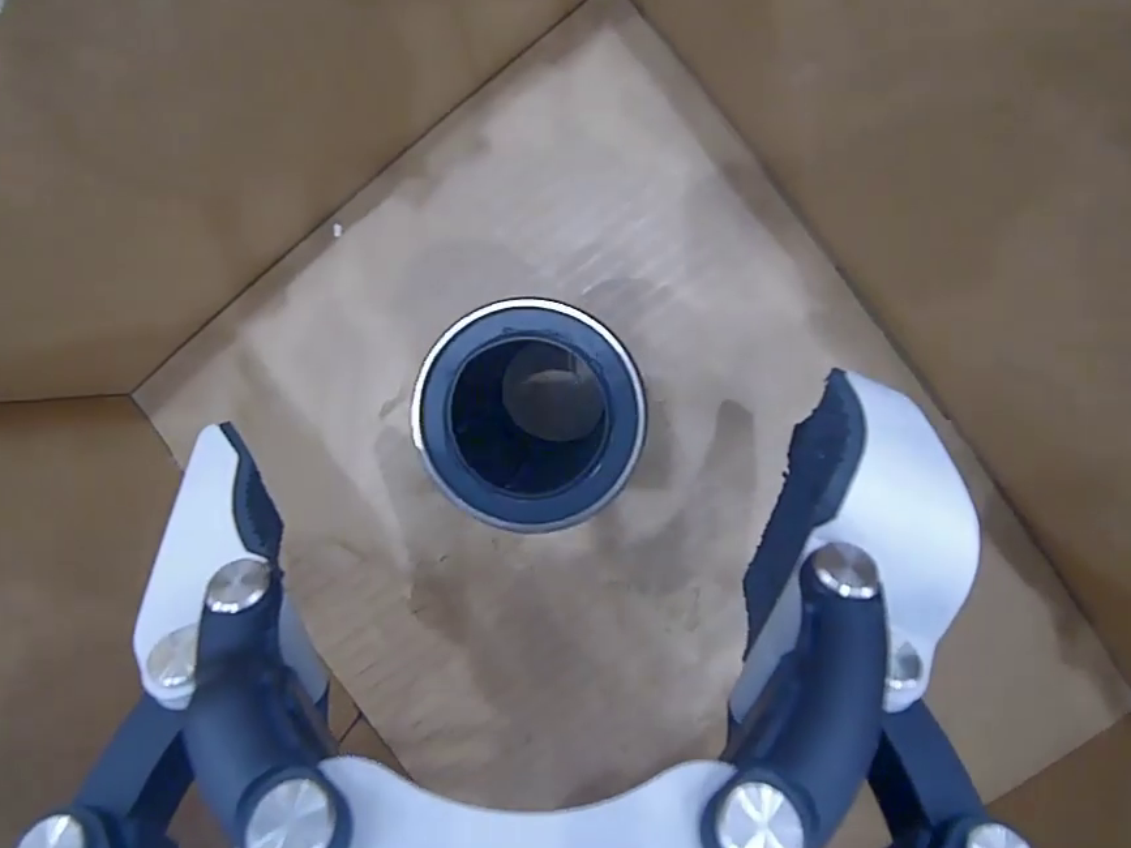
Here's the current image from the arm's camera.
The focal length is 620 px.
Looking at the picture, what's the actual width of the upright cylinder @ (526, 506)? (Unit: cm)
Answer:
Something like 5.1 cm.
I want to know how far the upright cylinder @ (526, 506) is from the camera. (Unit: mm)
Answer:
Estimated at 136 mm.
